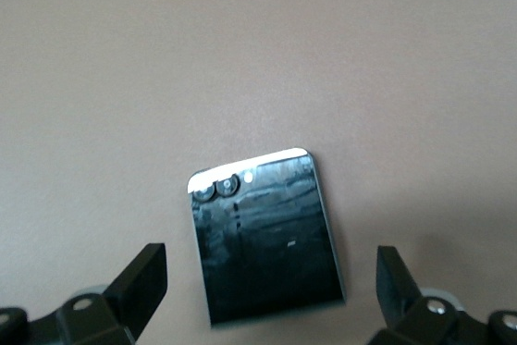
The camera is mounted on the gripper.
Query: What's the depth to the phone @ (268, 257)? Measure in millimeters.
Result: Approximately 194 mm.
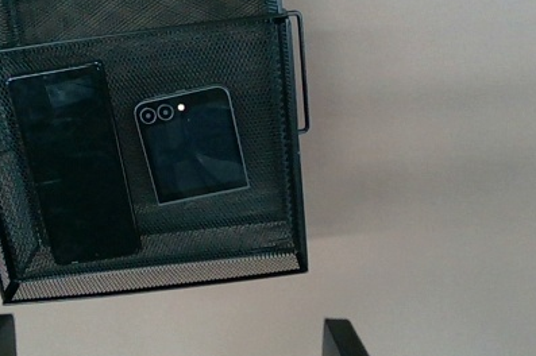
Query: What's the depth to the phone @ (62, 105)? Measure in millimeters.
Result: Approximately 389 mm.
